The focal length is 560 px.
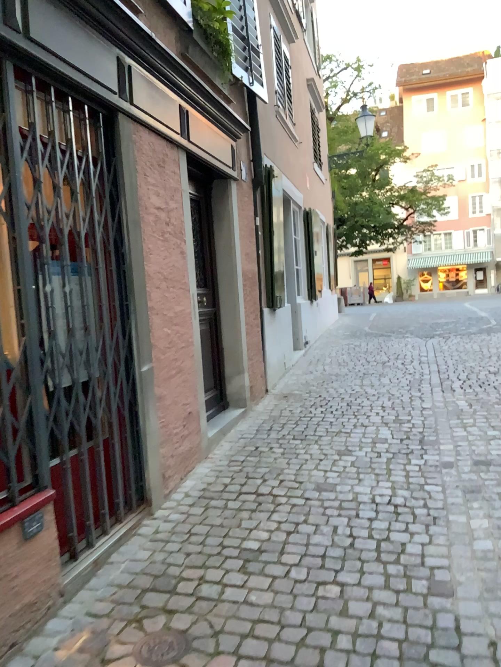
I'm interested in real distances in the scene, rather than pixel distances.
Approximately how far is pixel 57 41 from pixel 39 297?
110 centimetres

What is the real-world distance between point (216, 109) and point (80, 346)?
2.65 meters

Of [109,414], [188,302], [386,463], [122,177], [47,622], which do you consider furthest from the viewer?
[188,302]

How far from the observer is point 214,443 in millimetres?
4090

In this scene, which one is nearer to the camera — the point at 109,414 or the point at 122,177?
the point at 109,414

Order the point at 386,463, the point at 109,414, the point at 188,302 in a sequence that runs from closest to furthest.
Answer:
the point at 109,414, the point at 386,463, the point at 188,302

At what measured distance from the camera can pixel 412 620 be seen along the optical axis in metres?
2.01

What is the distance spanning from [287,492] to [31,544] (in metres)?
1.51

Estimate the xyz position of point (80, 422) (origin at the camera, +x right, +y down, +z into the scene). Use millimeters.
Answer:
(-758, 432, 2508)

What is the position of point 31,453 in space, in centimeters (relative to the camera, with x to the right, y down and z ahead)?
(-85, 50, 219)

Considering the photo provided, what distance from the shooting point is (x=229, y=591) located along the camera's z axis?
2.24m

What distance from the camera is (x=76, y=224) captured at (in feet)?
8.48

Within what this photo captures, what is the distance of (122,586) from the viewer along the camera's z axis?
2.31m

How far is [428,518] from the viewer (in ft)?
9.00

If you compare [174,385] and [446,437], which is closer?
[174,385]

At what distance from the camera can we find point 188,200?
4031mm

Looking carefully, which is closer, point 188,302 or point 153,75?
point 153,75

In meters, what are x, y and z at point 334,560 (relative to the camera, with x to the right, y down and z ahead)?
(0.37, 1.02, 2.42)

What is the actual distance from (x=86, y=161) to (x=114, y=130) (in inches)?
13.9

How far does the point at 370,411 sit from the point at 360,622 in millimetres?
2775

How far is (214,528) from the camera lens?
278 centimetres

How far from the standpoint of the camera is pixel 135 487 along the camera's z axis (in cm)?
305

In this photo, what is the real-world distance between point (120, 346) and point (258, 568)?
1.29m
